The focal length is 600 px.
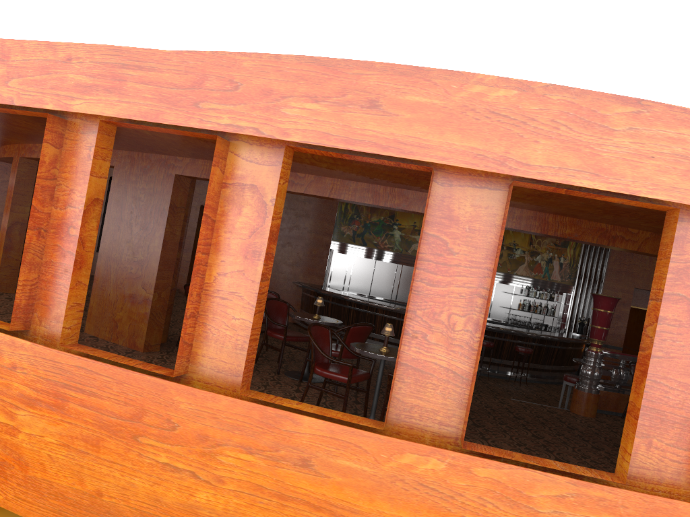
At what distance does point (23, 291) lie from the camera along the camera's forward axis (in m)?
3.94

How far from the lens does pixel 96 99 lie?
12.0 feet

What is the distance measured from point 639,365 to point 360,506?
5.45 feet

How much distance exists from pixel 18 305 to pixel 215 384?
1.47m

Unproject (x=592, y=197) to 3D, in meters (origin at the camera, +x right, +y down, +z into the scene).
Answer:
(1.32, -0.37, 3.19)

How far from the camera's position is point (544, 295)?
15.2m

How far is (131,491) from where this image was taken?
3490 mm

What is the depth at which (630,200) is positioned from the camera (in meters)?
3.06

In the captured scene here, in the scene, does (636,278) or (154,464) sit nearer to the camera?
(154,464)

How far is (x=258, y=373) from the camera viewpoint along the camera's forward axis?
681 cm

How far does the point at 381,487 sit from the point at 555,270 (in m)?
13.1

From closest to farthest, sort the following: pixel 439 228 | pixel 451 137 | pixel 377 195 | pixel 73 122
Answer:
pixel 451 137 < pixel 439 228 < pixel 73 122 < pixel 377 195

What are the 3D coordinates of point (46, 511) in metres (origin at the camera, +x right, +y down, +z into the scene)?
(-1.83, 1.50, 3.65)

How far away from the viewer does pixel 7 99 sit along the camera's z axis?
3.93 meters

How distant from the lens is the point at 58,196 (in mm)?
4009

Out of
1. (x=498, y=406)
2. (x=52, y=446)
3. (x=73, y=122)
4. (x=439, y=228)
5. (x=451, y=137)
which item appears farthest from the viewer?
(x=498, y=406)

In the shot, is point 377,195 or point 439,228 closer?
point 439,228

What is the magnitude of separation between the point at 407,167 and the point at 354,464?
1645 millimetres

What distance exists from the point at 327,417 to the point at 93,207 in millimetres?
1988

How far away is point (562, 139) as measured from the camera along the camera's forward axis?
3048mm

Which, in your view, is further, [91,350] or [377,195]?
[377,195]

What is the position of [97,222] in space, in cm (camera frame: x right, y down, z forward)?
(-160, -29, 386)

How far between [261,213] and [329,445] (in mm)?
1390
